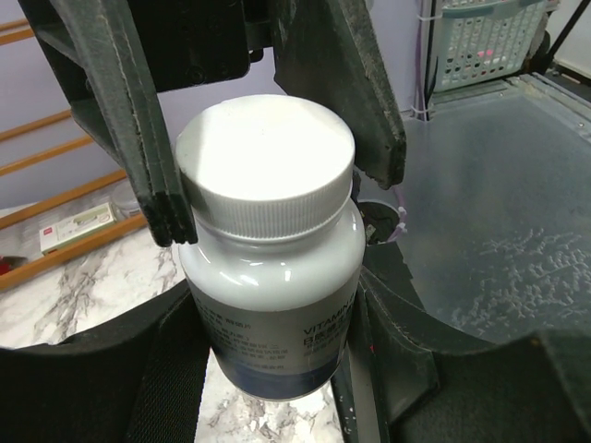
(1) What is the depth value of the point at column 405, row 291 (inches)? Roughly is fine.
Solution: Depth: 17 inches.
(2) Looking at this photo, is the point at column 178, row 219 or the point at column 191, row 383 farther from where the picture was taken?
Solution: Looks like the point at column 191, row 383.
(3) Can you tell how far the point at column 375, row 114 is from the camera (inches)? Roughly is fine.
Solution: The camera is 3 inches from the point at column 375, row 114.
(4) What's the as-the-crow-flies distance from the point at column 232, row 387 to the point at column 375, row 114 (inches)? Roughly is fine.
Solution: roughly 15 inches
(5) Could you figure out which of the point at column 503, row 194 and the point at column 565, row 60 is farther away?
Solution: That would be the point at column 565, row 60.
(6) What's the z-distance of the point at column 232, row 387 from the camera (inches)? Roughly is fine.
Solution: Roughly 15 inches.
